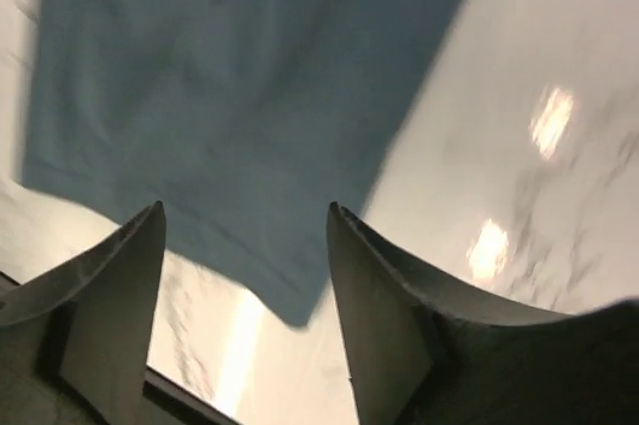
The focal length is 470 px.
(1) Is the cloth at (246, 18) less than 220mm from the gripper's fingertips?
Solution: yes
